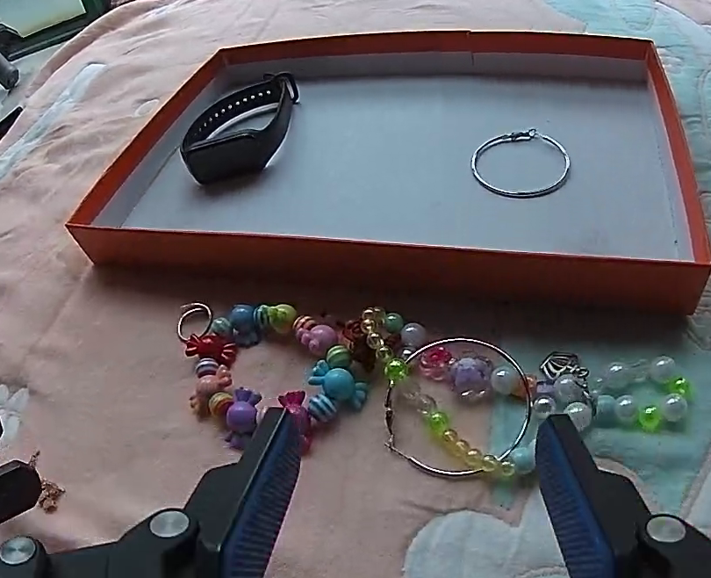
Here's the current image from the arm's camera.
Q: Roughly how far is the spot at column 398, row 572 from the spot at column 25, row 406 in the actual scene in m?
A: Approximately 0.190 m
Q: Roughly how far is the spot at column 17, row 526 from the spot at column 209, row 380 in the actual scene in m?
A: Approximately 0.111 m
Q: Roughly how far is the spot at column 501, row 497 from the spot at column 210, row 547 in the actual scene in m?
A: Approximately 0.108 m
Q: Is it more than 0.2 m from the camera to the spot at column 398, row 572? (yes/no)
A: No
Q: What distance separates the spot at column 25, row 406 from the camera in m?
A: Approximately 0.222 m
